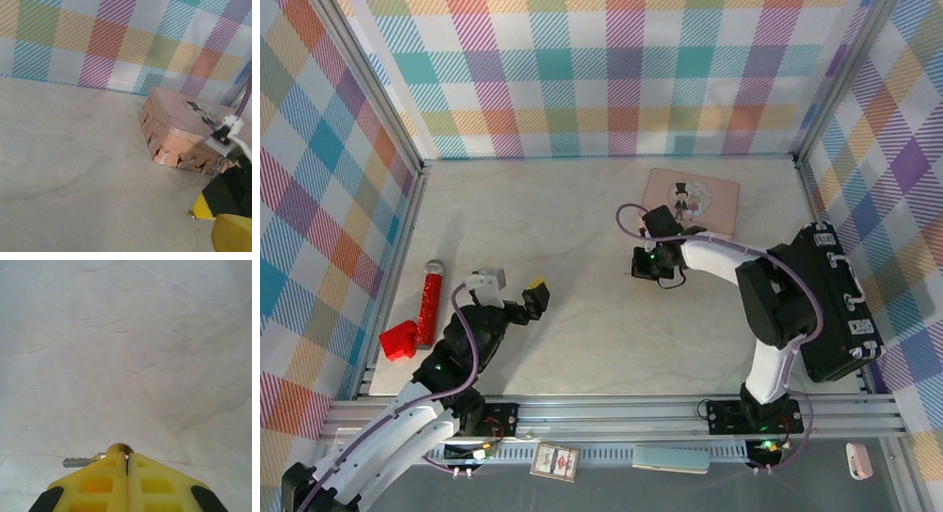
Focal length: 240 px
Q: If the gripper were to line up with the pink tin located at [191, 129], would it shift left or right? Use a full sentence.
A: The pink tin located at [191, 129] is positioned to the gripper's right.
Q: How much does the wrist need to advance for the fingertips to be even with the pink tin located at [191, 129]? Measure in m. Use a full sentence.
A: In the gripper's forward direction, the gap from the tips to the pink tin located at [191, 129] measures 0.321 meters.
